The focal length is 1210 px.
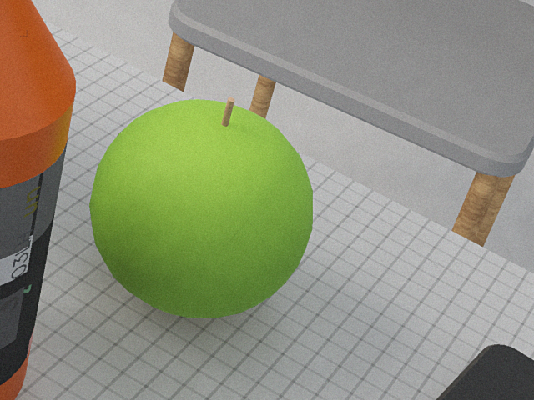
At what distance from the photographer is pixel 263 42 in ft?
4.460

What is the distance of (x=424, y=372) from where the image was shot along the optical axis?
1.471 feet

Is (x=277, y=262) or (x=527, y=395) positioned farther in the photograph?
(x=527, y=395)

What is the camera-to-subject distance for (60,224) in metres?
0.465

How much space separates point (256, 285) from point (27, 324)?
0.267 feet

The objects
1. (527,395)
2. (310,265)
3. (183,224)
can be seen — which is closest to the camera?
(183,224)

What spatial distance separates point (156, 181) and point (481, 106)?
1010 millimetres

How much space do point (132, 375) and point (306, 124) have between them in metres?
1.735

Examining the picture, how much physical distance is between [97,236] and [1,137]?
4.50 inches

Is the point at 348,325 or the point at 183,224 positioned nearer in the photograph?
the point at 183,224

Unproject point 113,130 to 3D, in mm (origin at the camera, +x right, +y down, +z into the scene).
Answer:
(-67, -30, 525)

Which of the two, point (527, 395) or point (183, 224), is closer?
point (183, 224)

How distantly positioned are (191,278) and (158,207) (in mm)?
27

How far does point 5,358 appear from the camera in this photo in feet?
1.202

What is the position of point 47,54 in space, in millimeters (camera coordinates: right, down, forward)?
(-58, -39, 322)

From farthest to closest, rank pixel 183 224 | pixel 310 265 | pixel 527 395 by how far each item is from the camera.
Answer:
pixel 310 265
pixel 527 395
pixel 183 224

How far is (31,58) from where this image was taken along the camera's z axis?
0.315 metres

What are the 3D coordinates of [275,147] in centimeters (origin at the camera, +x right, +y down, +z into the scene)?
(0.3, -1.8, 41.5)

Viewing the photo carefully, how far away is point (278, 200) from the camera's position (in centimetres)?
40.5

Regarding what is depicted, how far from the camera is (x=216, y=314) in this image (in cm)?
42.0

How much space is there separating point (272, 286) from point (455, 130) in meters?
0.916

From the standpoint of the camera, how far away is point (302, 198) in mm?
416

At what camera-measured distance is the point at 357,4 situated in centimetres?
149.5
